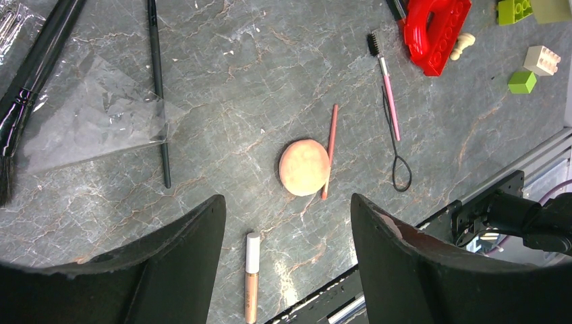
what is distance of the big black brush located at column 36, row 67 to the camera
Use millimeters. No need to be exact. -> 184 millimeters
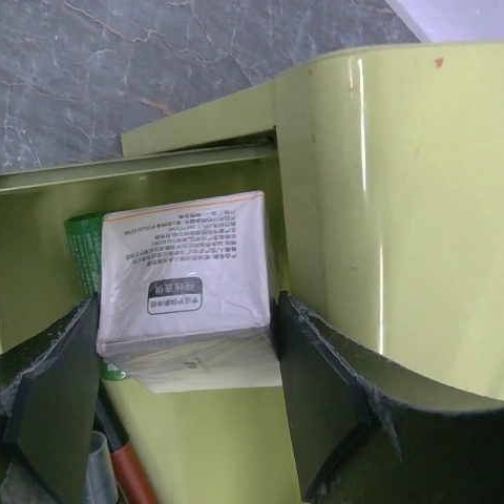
what is distance of the white box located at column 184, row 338 to the camera
Use millimeters. No need to be exact. -> 122 millimeters
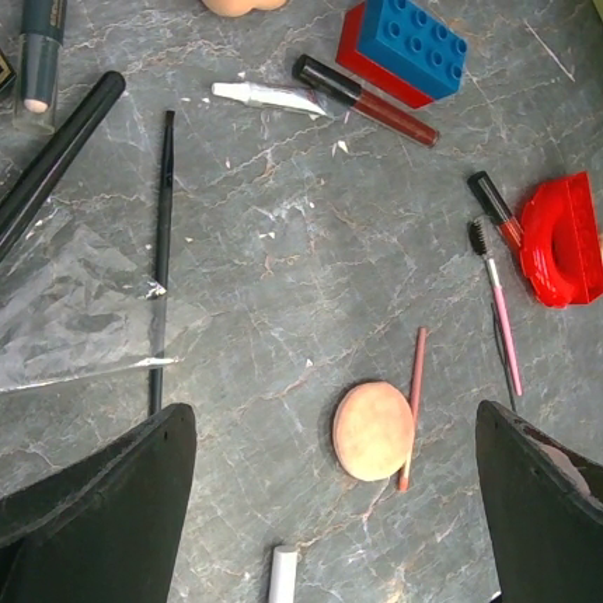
what is distance of the pink wand to the camera
Use millimeters. No need to be exact. -> 416 millimeters
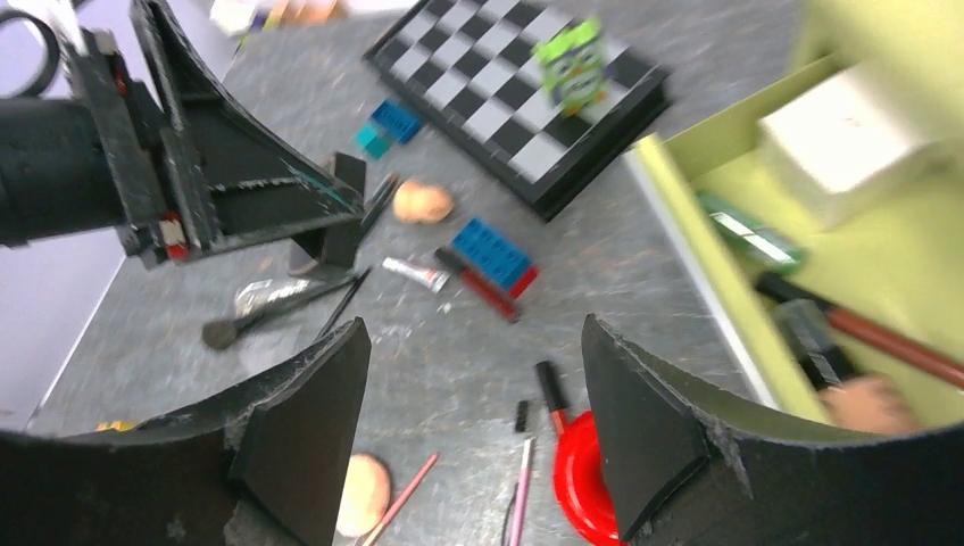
what is distance of the tan bottle located at column 862, row 397 to the camera
Use millimeters. No need to be exact. -> 212 millimeters
